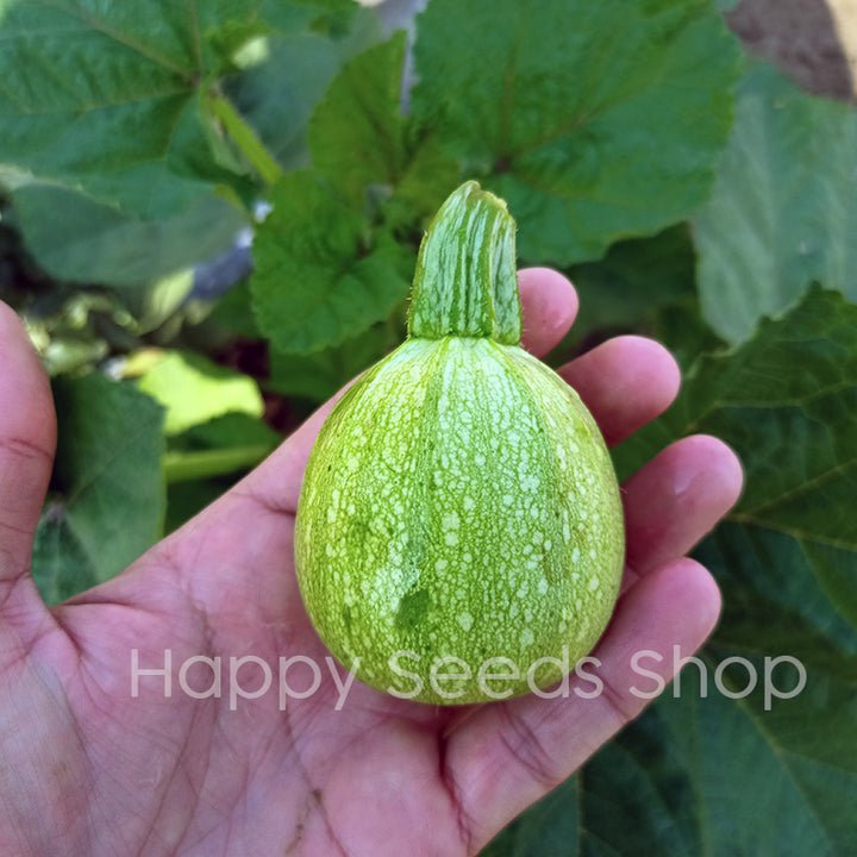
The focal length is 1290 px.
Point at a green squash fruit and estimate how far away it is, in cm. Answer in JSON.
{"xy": [460, 493], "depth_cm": 21.8}
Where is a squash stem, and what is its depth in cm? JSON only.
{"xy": [468, 271], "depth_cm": 23.4}
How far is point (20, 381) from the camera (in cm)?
24.1
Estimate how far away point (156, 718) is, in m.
0.245
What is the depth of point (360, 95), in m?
0.276
